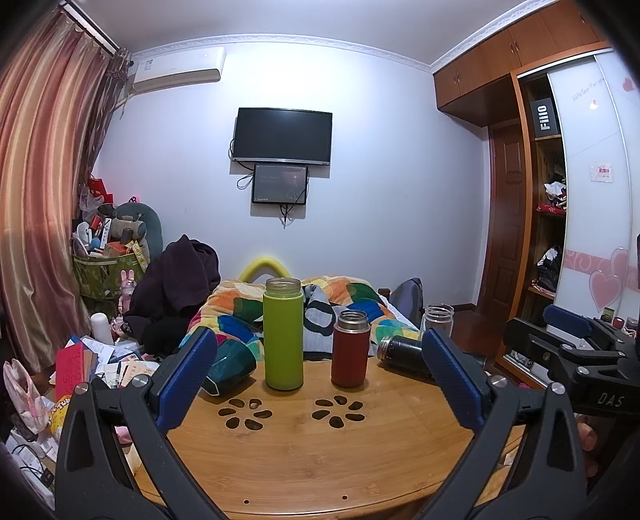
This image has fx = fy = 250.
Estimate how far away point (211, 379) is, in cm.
30.6
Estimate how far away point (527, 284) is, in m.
1.178
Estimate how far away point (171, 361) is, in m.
0.079
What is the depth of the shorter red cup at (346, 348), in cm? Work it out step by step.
Physical span ≈ 6.0 cm
Opposite edges: (332, 348), (369, 350)
Apparent span = √((369 − 332)² + (350 − 348)²) = 37 px
Distance from the camera = focal length × physical span / apparent span = 250 × 6.0 / 37 = 40.5 cm
